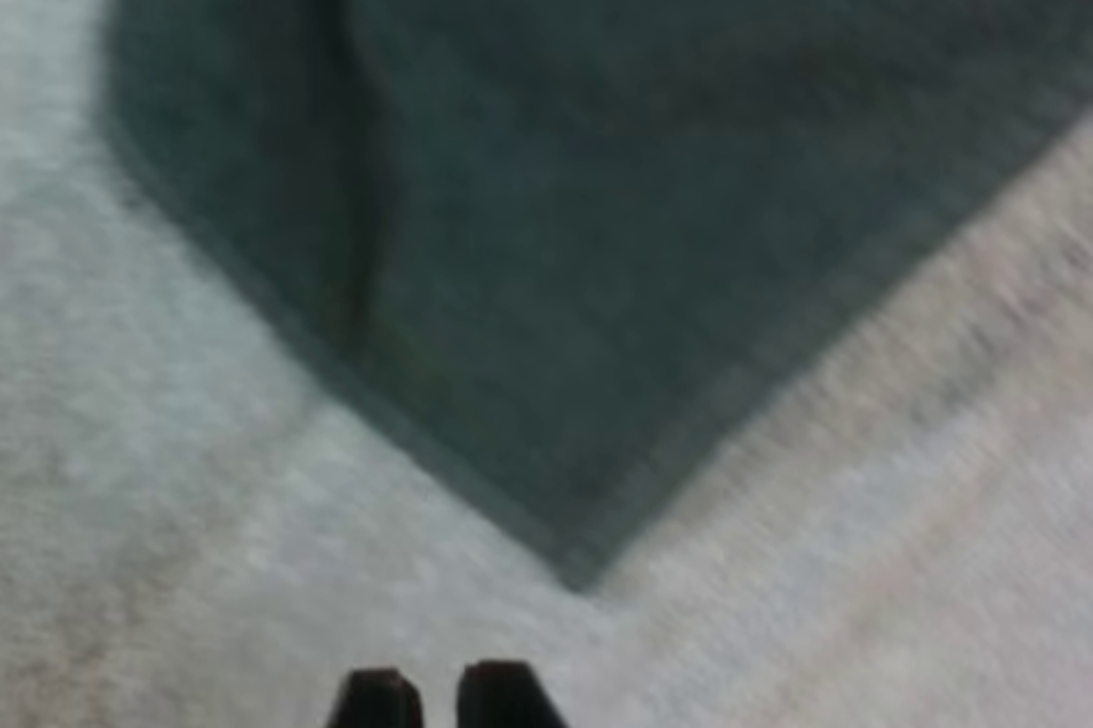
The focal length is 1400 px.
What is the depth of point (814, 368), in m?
0.33
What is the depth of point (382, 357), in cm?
32.2
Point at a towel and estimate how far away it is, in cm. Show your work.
Position in the image: (631, 165)
Edge pixels: (174, 214), (967, 214)
Apparent span = 967 − 174 = 793 px
Actual span ≈ 18.7 cm
Depth = focal length × actual span / apparent span = 1400 × 18.7 / 793 = 33.0 cm
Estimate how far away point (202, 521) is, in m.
0.32
